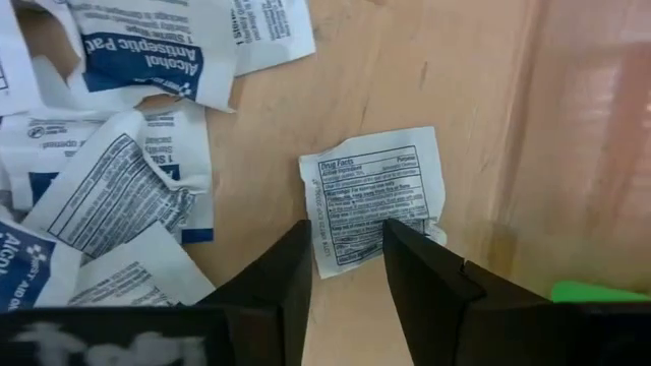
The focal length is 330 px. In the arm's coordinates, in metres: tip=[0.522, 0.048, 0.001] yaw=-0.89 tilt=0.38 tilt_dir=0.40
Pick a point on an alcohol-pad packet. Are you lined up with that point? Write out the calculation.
Alcohol-pad packet: at (112, 193)
Spot straight below the gripper: (350, 236)
Offset right in the image ≈ -0.076 m
Offset up in the image ≈ 0.016 m
Image right, in the arm's axes = (cos(yaw), sin(yaw)) = (cos(-0.89), sin(-0.89)) = (0.629, -0.777)
Image up, in the arm's axes = (-sin(yaw), cos(yaw)) = (0.777, 0.629)
Move = offset right × image right + offset up × image up = -0.076 × (0.629, -0.777) + 0.016 × (0.777, 0.629) = (-0.035, 0.069) m
Goal = tip + move = (0.522, 0.048) + (-0.035, 0.069) = (0.487, 0.117) m
Length of the move = √((-0.035)² + 0.069²) = 0.077 m
Lined up (within 0.02 m)? 0.077 ≥ 0.02, so no
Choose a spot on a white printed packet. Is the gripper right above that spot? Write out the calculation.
White printed packet: at (373, 178)
Spot straight below the gripper: (350, 236)
Offset right in the image ≈ 0.008 m
Offset up in the image ≈ 0.022 m
Image right, in the arm's axes = (cos(yaw), sin(yaw)) = (cos(-0.89), sin(-0.89)) = (0.629, -0.777)
Image up, in the arm's axes = (-sin(yaw), cos(yaw)) = (0.777, 0.629)
Move = offset right × image right + offset up × image up = 0.008 × (0.629, -0.777) + 0.022 × (0.777, 0.629) = (0.022, 0.008) m
Goal = tip + move = (0.522, 0.048) + (0.022, 0.008) = (0.544, 0.056) m
Length of the move = √(0.022² + 0.008²) = 0.023 m
Lined up (within 0.02 m)? 0.023 ≥ 0.02, so no
